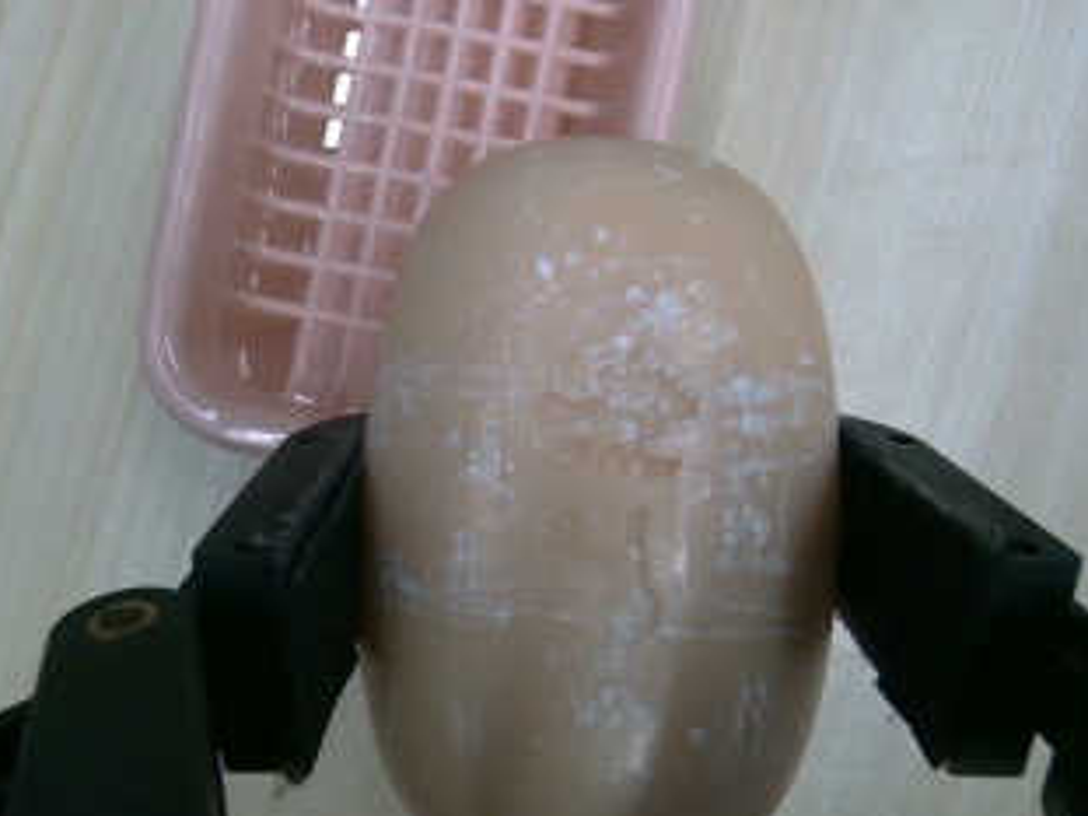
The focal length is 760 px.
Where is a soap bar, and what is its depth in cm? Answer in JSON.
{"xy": [603, 436], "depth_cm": 7.5}
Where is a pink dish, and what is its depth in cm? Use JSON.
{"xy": [351, 96], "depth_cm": 15.1}
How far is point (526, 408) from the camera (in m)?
0.08
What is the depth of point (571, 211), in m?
0.08
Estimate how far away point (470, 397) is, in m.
0.08
